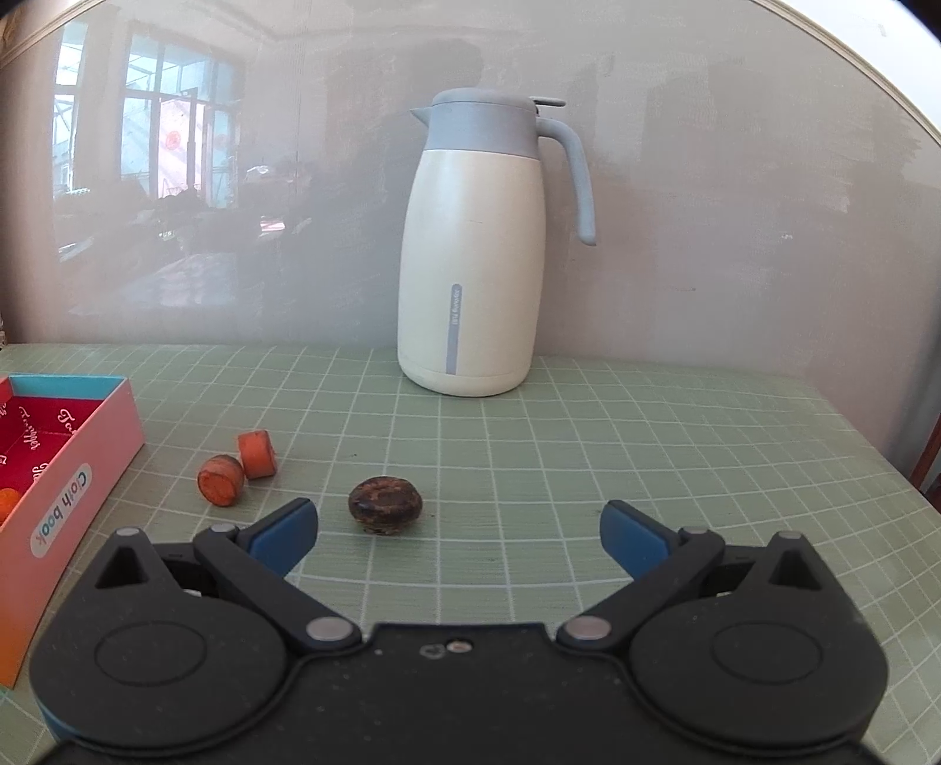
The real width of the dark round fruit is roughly 0.04 metres.
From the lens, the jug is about 0.34 metres away.
